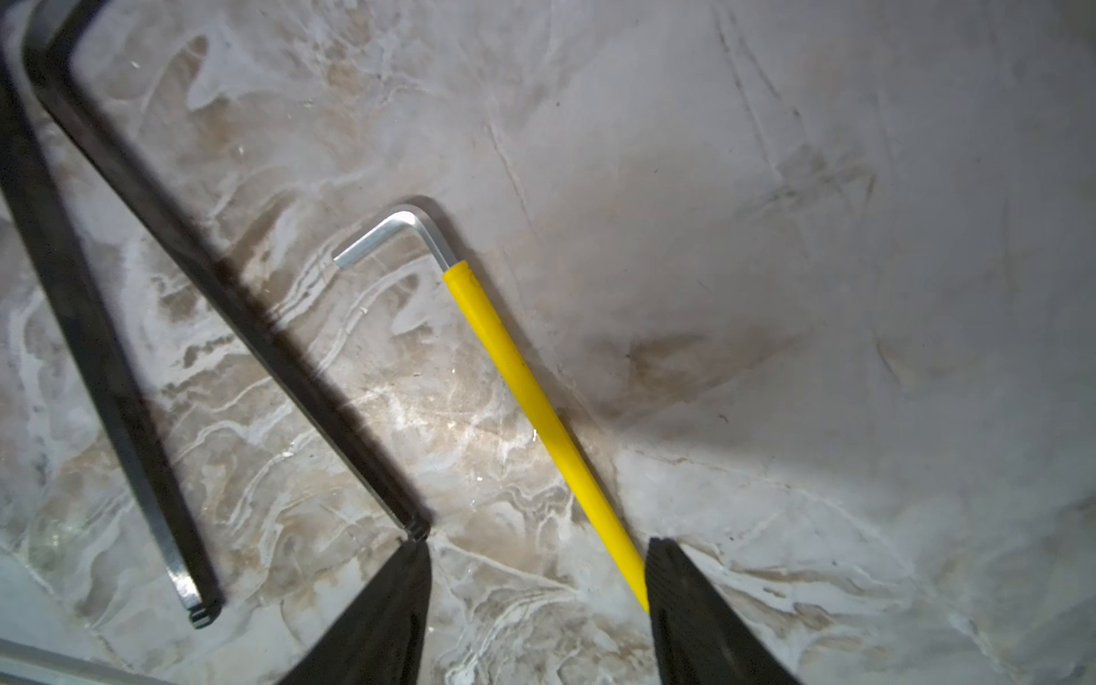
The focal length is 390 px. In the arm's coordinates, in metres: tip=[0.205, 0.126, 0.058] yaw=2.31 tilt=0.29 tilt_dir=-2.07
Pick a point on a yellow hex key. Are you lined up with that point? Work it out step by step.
Yellow hex key: pixel (534, 403)
Where the gripper would land: (554, 466)
Gap right in the picture: about -0.007 m
Gap up in the picture: about 0.022 m
Picture right, in the arm's axes = (cos(yaw), sin(yaw)) = (cos(2.31), sin(2.31)) = (-0.674, 0.739)
Picture up, in the arm's axes = (-sin(yaw), cos(yaw)) = (-0.739, -0.674)
Move = gap right * picture right + gap up * picture up = -0.007 * (-0.674, 0.739) + 0.022 * (-0.739, -0.674) = (-0.012, -0.020) m
Goal = tip + move = (0.205, 0.126) + (-0.012, -0.020) = (0.193, 0.106) m
Distance to move = sqrt((-0.012)^2 + (-0.020)^2) = 0.023 m
Lined up (within 0.02 m)? 0.023 >= 0.02, so no
